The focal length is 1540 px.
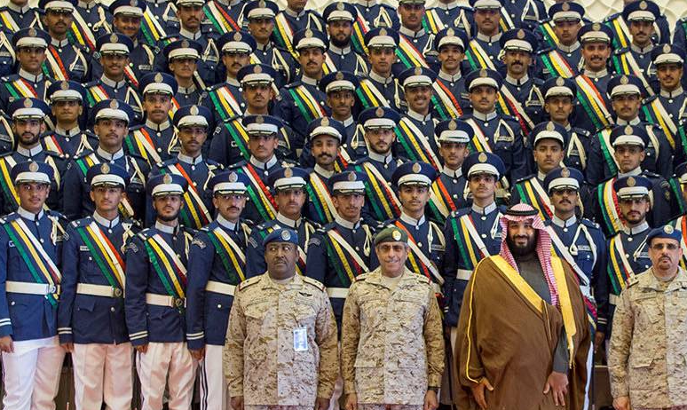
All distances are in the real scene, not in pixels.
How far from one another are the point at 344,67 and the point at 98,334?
3.05 metres

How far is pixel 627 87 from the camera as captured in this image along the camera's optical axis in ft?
33.3

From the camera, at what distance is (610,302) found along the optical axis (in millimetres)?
9193

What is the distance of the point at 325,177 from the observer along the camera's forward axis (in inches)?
387

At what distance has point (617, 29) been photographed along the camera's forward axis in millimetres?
11216

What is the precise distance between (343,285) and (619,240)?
1676mm

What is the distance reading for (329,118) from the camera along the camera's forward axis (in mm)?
10412

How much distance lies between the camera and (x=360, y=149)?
1024cm

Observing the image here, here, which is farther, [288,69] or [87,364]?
[288,69]

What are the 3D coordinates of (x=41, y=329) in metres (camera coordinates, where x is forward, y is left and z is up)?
(9.27, 1.75, -0.72)

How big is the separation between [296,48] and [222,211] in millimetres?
2561

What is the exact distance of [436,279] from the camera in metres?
9.24

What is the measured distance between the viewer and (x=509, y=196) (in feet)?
31.5

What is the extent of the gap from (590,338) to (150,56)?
4.35 metres

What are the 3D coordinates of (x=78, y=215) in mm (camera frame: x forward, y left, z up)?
(9837, 1637, -59)

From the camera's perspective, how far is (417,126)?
1023 centimetres

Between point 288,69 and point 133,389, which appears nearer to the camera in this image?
point 133,389

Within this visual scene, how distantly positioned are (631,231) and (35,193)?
357 cm

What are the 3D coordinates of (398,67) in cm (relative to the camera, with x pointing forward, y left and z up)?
(1122, -40, 100)

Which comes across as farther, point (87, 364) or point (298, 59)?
point (298, 59)

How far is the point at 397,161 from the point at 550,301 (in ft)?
6.51
